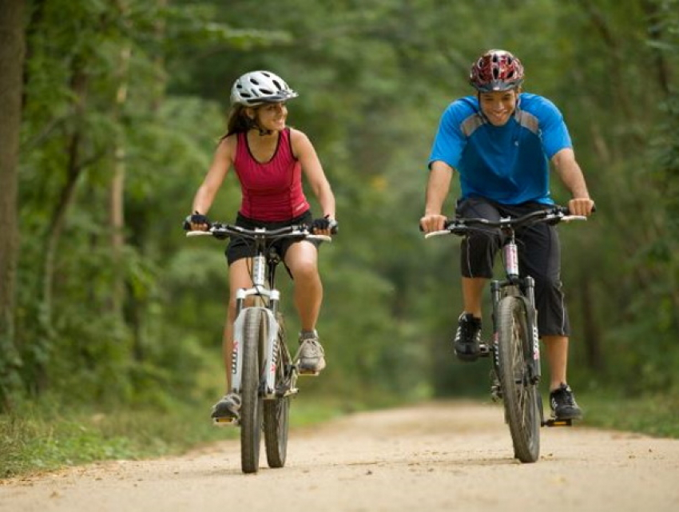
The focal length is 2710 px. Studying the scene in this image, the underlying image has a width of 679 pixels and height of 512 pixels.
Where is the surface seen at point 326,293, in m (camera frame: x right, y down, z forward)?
(-0.35, 0.98, 71.00)

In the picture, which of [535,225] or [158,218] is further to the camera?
[158,218]

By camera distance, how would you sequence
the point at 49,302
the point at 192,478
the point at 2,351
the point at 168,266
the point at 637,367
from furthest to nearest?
the point at 637,367 > the point at 168,266 > the point at 49,302 > the point at 2,351 > the point at 192,478

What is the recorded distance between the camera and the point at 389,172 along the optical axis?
76.7m

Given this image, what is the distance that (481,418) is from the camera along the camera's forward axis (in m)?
42.5

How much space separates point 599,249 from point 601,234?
1283 mm

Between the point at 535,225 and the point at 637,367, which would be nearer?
the point at 535,225

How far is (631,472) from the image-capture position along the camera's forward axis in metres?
14.7

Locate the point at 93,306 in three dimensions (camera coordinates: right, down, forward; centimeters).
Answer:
(-331, 68, 3641)

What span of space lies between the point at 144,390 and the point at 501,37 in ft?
49.2

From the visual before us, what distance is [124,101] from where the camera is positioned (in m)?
34.7

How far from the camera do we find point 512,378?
16.2m

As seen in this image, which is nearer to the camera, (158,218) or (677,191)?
(677,191)

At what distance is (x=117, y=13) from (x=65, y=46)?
2.34 feet

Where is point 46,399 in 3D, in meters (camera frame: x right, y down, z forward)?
(-2.89, 1.42, 26.73)

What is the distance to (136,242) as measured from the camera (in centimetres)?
4609

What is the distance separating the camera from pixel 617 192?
44312 mm

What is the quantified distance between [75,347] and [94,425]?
7.87 meters

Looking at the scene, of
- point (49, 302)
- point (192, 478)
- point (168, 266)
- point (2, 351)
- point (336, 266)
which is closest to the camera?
point (192, 478)

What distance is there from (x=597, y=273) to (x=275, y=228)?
3565 cm

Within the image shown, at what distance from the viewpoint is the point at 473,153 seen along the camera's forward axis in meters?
17.7

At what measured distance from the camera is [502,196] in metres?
17.8

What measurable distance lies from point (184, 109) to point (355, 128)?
1032 inches
